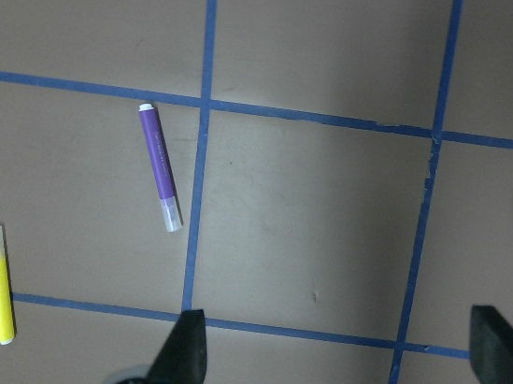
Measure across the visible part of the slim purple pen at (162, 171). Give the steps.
Physical size ≈ 13.5 cm
Edges: (146, 104), (176, 230)
Size in pixels = √((176 - 146)² + (230 - 104)²) = 130 px
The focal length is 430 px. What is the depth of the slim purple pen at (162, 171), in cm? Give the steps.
Depth = focal length · physical size / size in pixels = 430 · 13.5 / 130 = 44.7 cm
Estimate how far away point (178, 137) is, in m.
0.448
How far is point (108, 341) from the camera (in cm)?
48.7
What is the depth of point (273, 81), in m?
0.439
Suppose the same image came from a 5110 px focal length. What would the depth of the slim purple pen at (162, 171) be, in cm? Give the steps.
Depth = focal length · physical size / size in pixels = 5110 · 13.5 / 130 = 530.7 cm
